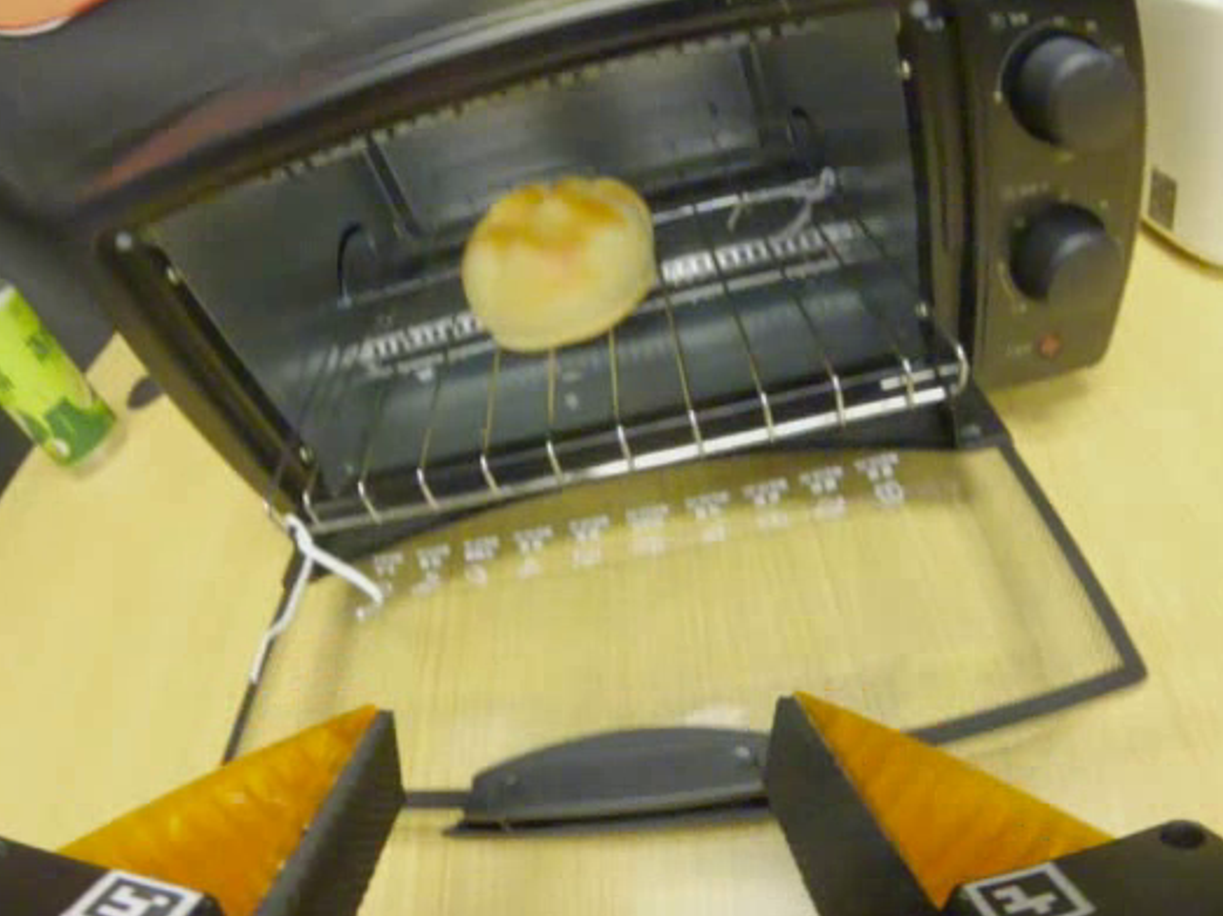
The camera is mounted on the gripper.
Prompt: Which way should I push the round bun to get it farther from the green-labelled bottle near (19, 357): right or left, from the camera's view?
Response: right

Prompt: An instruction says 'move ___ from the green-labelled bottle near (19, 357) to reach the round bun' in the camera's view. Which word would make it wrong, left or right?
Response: left

